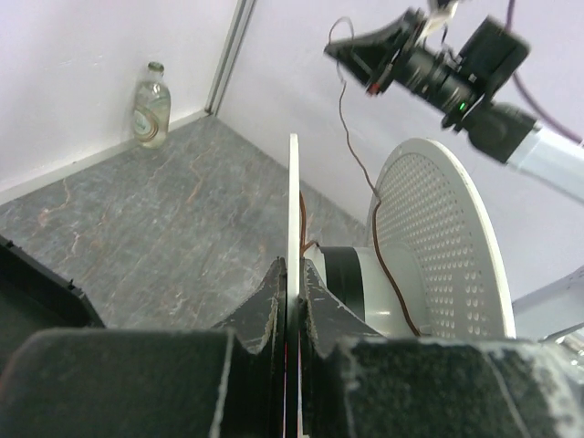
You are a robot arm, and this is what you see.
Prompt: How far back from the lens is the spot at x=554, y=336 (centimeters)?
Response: 51.1 centimeters.

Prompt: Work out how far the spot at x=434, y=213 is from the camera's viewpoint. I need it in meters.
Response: 0.150 meters.

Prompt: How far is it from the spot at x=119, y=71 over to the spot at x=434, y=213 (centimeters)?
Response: 64.7 centimeters.

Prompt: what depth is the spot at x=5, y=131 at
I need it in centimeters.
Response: 50.8 centimeters.

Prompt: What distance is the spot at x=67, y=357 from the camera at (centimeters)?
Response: 3.3 centimeters.

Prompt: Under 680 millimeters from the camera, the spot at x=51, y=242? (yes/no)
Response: Yes.

